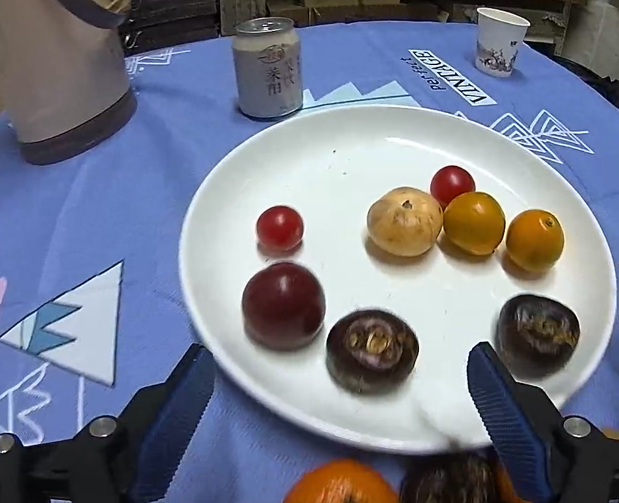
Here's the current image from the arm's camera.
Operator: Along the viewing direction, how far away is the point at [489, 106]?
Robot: Roughly 37.3cm
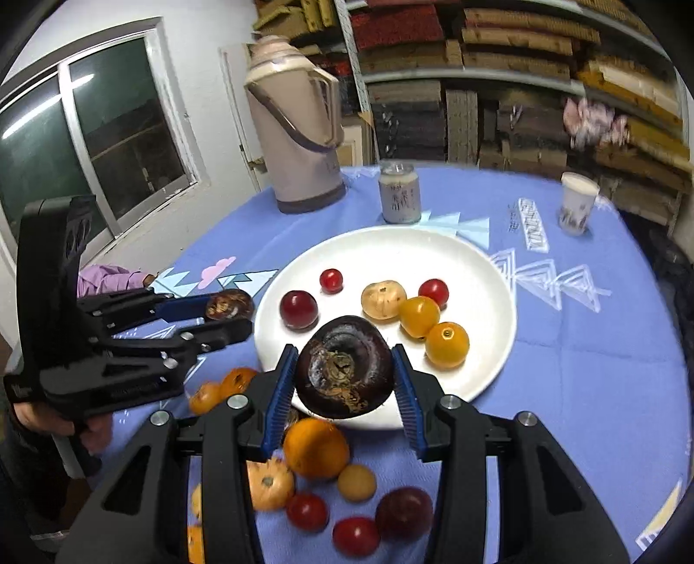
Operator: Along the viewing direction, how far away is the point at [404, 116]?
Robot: Roughly 115.5cm
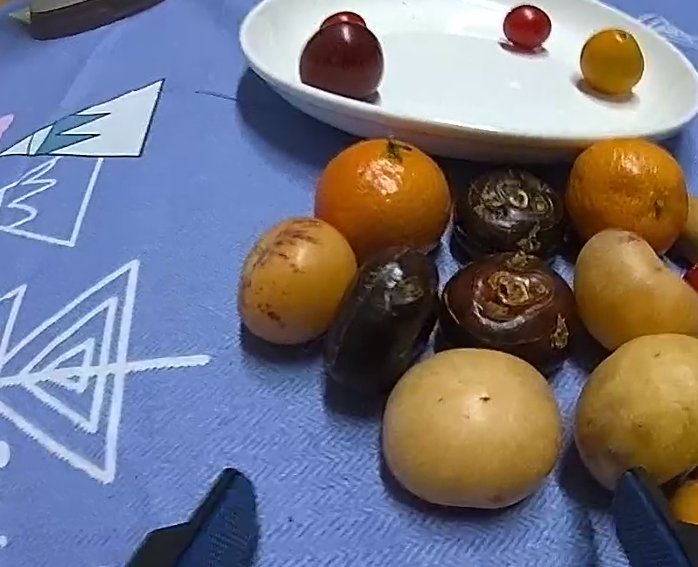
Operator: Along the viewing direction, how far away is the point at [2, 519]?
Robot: Roughly 12.5cm
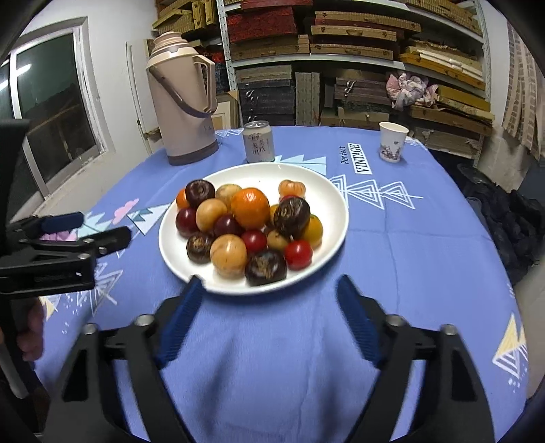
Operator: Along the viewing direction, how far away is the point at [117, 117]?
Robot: Roughly 103.8cm
